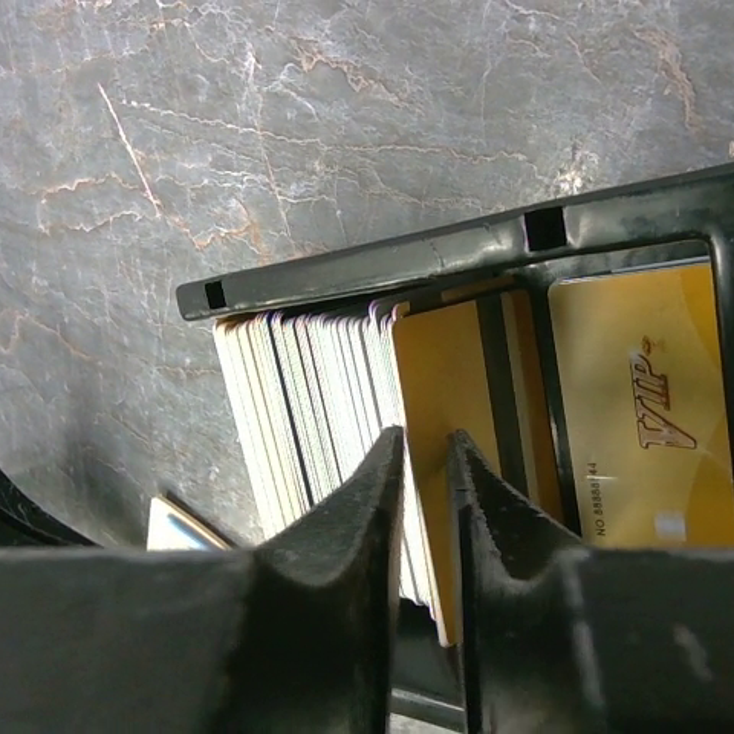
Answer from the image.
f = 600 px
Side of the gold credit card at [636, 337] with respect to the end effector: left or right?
right

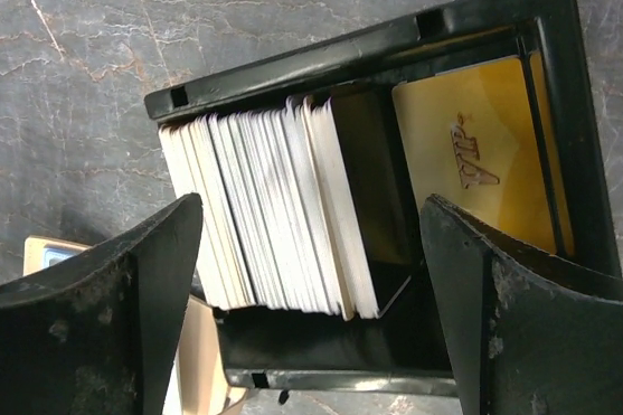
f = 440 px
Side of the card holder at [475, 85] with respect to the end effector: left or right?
right

